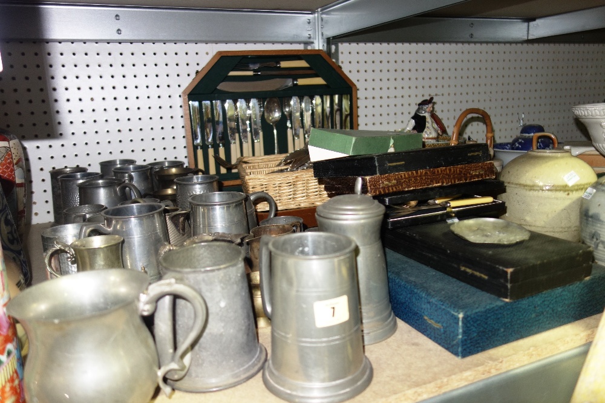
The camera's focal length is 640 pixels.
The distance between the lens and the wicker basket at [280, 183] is 110.3 centimeters.
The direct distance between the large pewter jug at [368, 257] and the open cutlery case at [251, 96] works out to 61.5 centimeters.
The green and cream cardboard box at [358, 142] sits 95.0 centimeters from the camera.
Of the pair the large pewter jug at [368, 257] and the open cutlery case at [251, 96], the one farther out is the open cutlery case.
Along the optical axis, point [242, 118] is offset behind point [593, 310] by 48.0 centimeters.
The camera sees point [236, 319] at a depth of 70.5 centimeters.
